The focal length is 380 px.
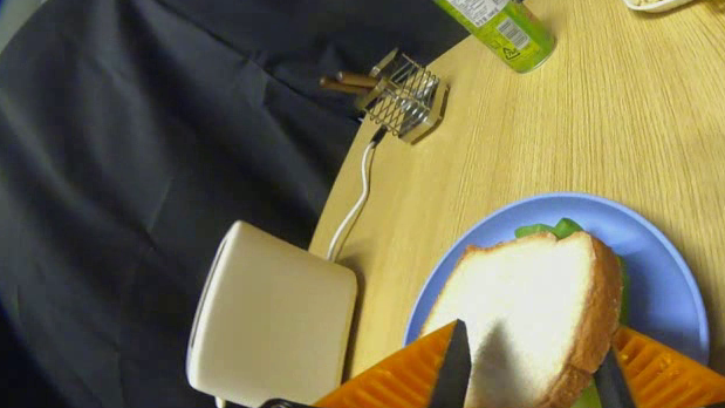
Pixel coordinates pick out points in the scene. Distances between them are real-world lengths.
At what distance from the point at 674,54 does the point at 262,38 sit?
1.041 m

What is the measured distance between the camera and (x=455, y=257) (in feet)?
0.883

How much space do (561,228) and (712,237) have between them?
8.5 cm

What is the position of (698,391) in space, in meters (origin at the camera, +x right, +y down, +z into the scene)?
(0.081, 0.065, 0.064)

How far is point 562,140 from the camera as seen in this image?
10.19 inches

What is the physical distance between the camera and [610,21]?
0.875 feet

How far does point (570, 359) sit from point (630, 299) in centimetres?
7.1

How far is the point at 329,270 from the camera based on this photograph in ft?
1.387

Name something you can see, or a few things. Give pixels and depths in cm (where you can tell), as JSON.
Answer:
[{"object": "greens", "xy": [563, 228]}, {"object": "bread slice", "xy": [537, 324], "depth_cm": 12.5}, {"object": "blue plate", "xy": [668, 293], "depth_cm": 12.4}]

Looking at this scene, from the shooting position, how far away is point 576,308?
112 mm

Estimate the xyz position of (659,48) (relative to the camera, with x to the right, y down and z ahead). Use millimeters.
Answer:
(211, -136, 200)

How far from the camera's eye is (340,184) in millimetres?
734

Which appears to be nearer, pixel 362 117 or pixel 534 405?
pixel 534 405

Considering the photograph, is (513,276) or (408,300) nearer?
(513,276)

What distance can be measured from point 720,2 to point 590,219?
0.751 ft

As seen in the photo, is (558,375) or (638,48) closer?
(558,375)

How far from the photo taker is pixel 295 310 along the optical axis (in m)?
0.379

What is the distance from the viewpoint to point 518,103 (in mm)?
340
